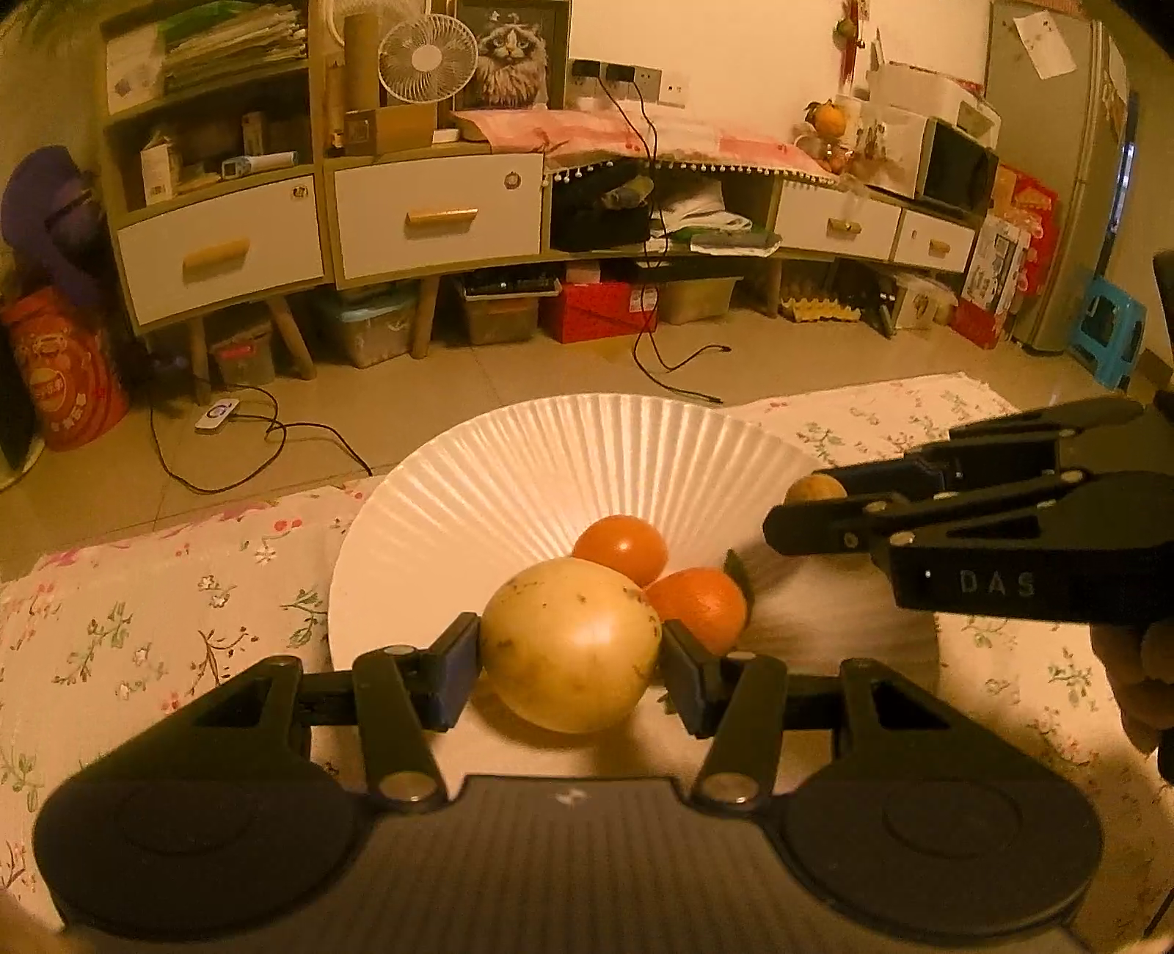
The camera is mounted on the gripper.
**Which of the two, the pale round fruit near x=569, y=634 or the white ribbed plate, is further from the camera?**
the white ribbed plate

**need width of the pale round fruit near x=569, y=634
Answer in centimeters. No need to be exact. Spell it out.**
five centimetres

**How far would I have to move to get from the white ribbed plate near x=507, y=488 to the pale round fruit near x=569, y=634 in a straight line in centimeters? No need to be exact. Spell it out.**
ten centimetres

